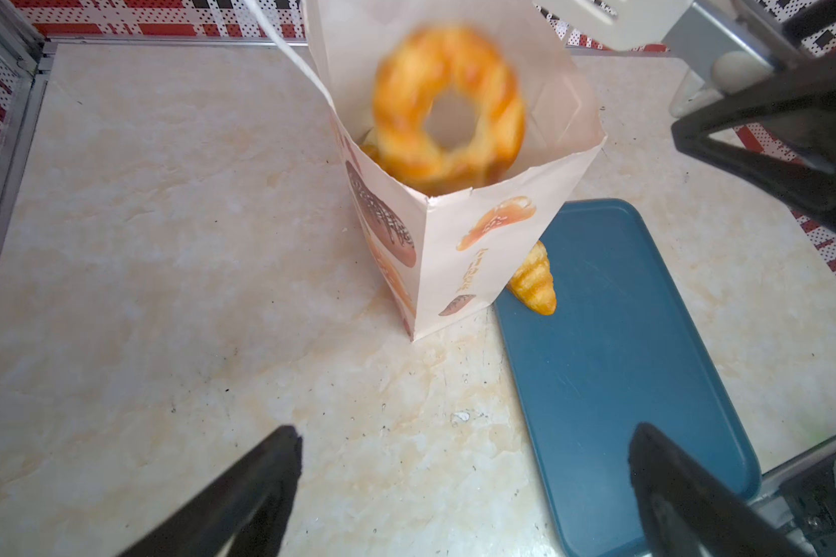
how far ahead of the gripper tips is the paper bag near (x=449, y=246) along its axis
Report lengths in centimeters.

12.2

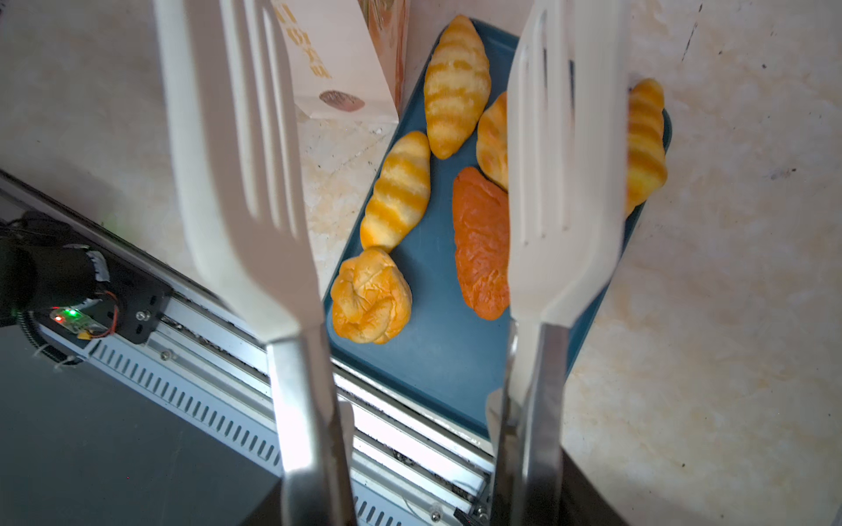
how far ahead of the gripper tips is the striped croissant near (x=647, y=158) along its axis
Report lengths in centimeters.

21.4

